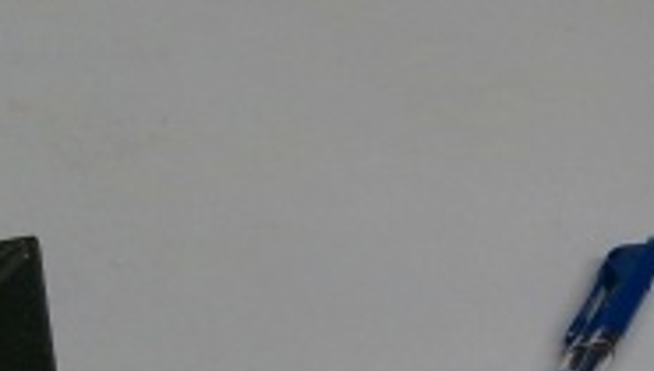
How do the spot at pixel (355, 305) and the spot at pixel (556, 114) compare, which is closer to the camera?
spot at pixel (355, 305)
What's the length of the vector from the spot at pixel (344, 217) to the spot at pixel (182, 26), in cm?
11.0
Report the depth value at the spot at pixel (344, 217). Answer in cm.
23.5
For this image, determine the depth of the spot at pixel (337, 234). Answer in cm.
22.9
